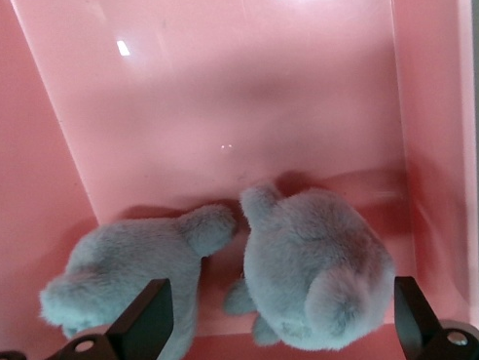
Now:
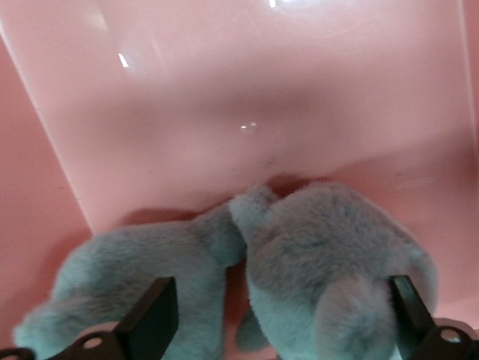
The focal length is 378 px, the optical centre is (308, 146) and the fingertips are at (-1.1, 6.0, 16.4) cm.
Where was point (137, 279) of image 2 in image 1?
[130, 262]
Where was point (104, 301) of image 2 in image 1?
[105, 277]
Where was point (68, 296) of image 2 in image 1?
[79, 271]
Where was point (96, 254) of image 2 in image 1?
[101, 241]
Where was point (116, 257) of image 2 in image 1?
[115, 244]
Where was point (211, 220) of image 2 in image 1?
[192, 220]
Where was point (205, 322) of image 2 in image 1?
[180, 298]
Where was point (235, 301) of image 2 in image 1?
[205, 284]
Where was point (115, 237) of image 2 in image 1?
[115, 228]
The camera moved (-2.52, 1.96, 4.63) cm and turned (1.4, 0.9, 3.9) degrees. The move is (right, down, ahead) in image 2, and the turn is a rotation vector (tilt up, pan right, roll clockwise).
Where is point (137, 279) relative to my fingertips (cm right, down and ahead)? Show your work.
Same point in image 1: (130, 262)
Lens distortion: small
Corrected for the turn = (130, 262) rotated by (-1.4, -0.9, -3.9) degrees = (130, 285)
Disparity in x = 130 - 137 = -7 px, too small to triangulate
Depth by eye ~ 15.9 cm
Right of the camera = (x - centre x) * depth / focal length = (137 - 308) * 15.9 / 378 = -7.2 cm
Down from the camera = (y - centre y) * depth / focal length = (279 - 146) * 15.9 / 378 = 5.6 cm
From the fingertips = (right, down, depth) - fingertips = (-7.2, 5.6, 15.9) - (-1.1, 6.0, 16.4) = (-6.1, -0.4, -0.5) cm
Would closing now pinch that exact spot? no
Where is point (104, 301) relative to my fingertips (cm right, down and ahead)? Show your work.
Same point in image 1: (105, 277)
Lens distortion: small
Corrected for the turn = (105, 277) rotated by (-1.4, -0.9, -3.9) degrees = (105, 303)
Disparity in y = 303 - 301 = 2 px, too small to triangulate
Depth by eye ~ 14.9 cm
Right of the camera = (x - centre x) * depth / focal length = (104 - 308) * 14.9 / 378 = -8.0 cm
Down from the camera = (y - centre y) * depth / focal length = (301 - 146) * 14.9 / 378 = 6.1 cm
From the fingertips = (right, down, depth) - fingertips = (-8.0, 6.1, 14.9) - (-1.1, 6.0, 16.4) = (-6.9, 0.1, -1.5) cm
Would closing now pinch that exact spot? no
